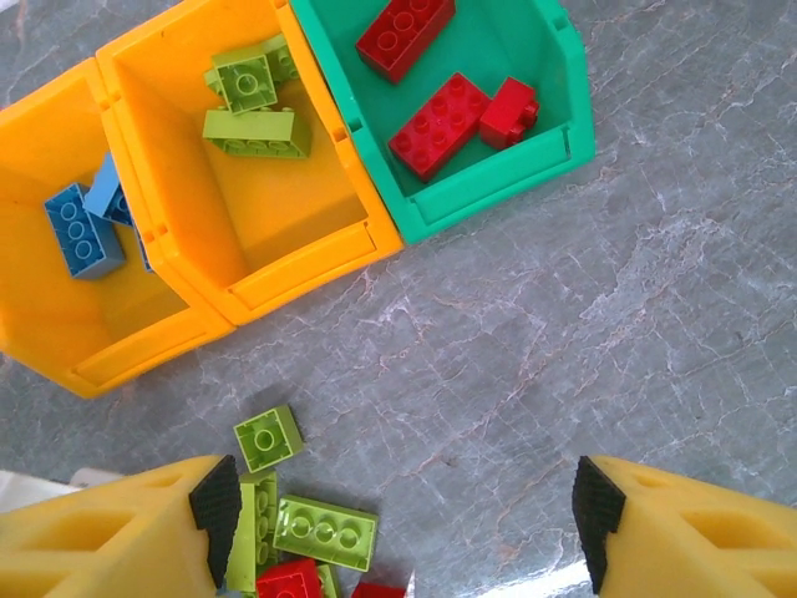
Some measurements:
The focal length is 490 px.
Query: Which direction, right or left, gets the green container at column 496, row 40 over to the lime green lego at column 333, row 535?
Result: Left.
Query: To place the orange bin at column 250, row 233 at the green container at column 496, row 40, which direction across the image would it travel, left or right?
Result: Right.
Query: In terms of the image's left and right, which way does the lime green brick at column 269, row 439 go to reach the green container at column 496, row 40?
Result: Right.
